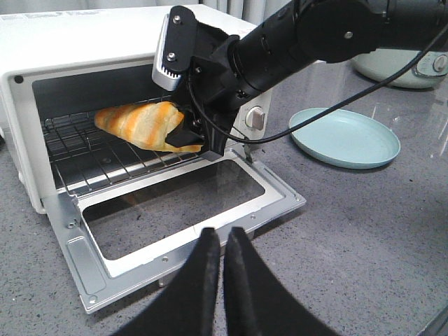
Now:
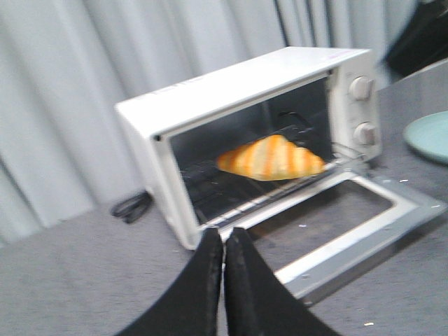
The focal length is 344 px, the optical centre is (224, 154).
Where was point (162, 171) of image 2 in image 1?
[16, 119]
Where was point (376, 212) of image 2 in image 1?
[248, 196]
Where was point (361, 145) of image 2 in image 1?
[249, 127]
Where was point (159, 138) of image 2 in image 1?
[19, 80]
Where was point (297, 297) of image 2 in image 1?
[152, 280]
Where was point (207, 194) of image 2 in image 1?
[77, 151]
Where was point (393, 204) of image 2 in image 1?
[263, 191]
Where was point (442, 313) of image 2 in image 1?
hidden
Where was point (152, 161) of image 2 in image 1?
[4, 105]
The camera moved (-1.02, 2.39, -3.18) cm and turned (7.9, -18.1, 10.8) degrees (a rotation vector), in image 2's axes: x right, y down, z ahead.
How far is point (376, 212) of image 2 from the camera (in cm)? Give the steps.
Match in image 1: (248, 196)
Lens distortion: small
Without the rotation = (248, 196) rotated by (-7.9, 18.1, -10.8) degrees = (379, 234)
Shift in y = 234 − 212 = 22 px
Pixels from centre = 234 − 154 = 80 px
Depth = (focal length × move down − pixels from centre × move ahead) / shift = (344 × 2.39 − 80 × (-3.18)) / 22 = (822.16 − (-254.4)) / 22 = 1076.56 / 22 = 48.9 cm
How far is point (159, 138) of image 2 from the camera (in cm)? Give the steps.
Match in image 1: (19, 80)
Lens distortion: small
Without the rotation = (19, 80) rotated by (-7.9, 18.1, -10.8) degrees = (143, 159)
Shift in y = 159 − 138 = 21 px
Pixels from centre = 159 − 154 = 5 px
Depth = (focal length × move down − pixels from centre × move ahead) / shift = (344 × 2.39 − 5 × (-3.18)) / 21 = (822.16 − (-15.9)) / 21 = 838.06 / 21 = 39.9 cm
